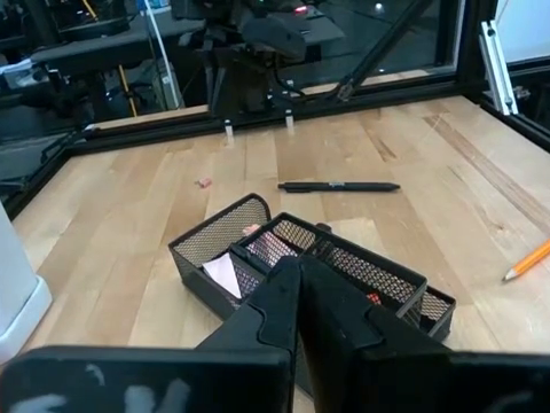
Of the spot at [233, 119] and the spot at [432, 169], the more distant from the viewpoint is the spot at [233, 119].
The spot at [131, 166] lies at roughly 60.5 cm from the camera.
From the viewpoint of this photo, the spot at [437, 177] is 45.8 cm away.
